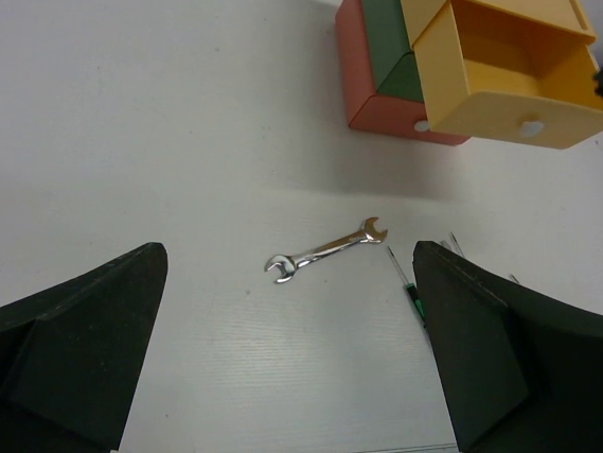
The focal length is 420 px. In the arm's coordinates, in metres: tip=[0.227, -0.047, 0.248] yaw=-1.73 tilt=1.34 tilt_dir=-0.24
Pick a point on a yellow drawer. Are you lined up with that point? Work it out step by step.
Yellow drawer: at (506, 76)
Going straight down, the gripper lands at: (203, 338)
Gap right in the picture ~ 0.284 m
Gap up in the picture ~ 0.269 m
Picture right, in the arm's axes = (cos(yaw), sin(yaw)) = (cos(-1.73), sin(-1.73)) = (-0.159, -0.987)
Picture up, in the arm's axes = (-sin(yaw), cos(yaw)) = (0.987, -0.159)
Move = gap right * picture right + gap up * picture up = 0.284 * (-0.159, -0.987) + 0.269 * (0.987, -0.159) = (0.220, -0.323) m
Target = tip + move = (0.227, -0.047) + (0.220, -0.323) = (0.447, -0.370) m
Distance to move = sqrt(0.220**2 + (-0.323)**2) = 0.391 m
Lined up (within 0.02 m)? 0.391 >= 0.02, so no
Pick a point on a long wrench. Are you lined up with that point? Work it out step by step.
Long wrench: at (367, 234)
Going straight down, the gripper lands at: (203, 338)
Gap right in the picture ~ 0.174 m
Gap up in the picture ~ 0.121 m
Picture right, in the arm's axes = (cos(yaw), sin(yaw)) = (cos(-1.73), sin(-1.73)) = (-0.159, -0.987)
Picture up, in the arm's axes = (-sin(yaw), cos(yaw)) = (0.987, -0.159)
Move = gap right * picture right + gap up * picture up = 0.174 * (-0.159, -0.987) + 0.121 * (0.987, -0.159) = (0.092, -0.191) m
Target = tip + move = (0.227, -0.047) + (0.092, -0.191) = (0.319, -0.238) m
Distance to move = sqrt(0.092**2 + (-0.191)**2) = 0.212 m
Lined up (within 0.02 m)? 0.212 >= 0.02, so no
